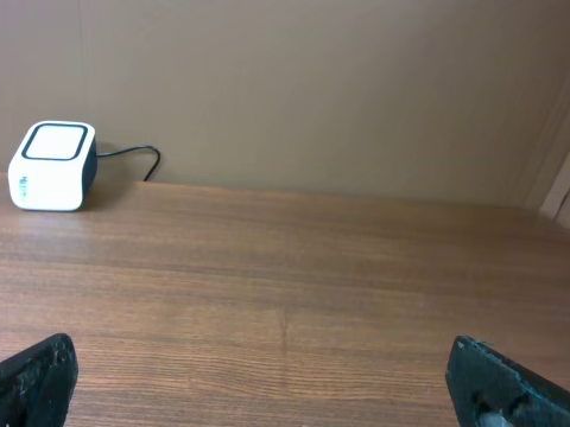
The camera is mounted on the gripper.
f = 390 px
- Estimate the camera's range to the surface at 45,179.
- Approx. 18.4 in.
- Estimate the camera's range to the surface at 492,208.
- Approx. 27.4 in.
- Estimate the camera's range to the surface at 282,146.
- Approx. 24.5 in.
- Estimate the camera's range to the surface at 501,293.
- Approx. 18.1 in.
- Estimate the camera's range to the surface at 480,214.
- Approx. 26.0 in.
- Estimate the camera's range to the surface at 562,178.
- Approx. 26.6 in.
